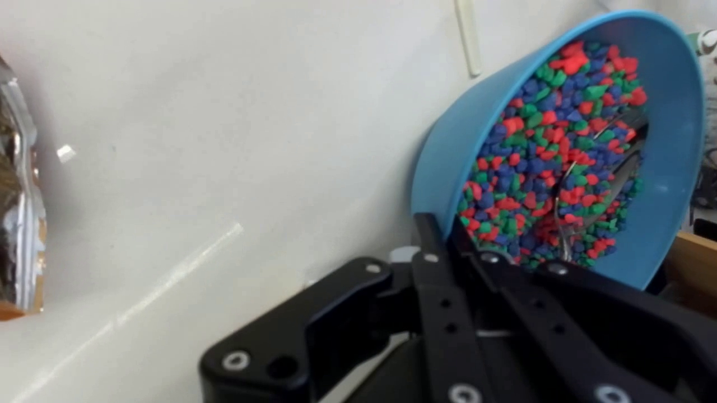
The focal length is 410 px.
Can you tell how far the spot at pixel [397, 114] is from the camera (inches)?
The camera is 8.5 in from the spot at pixel [397, 114].
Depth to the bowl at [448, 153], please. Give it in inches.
Approximately 6.7 in.
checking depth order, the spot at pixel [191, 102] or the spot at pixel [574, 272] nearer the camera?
The spot at pixel [574, 272] is the nearer one.
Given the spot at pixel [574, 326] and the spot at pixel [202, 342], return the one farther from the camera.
I think the spot at pixel [202, 342].
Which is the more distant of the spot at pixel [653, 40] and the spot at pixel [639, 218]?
The spot at pixel [639, 218] is the farther one.
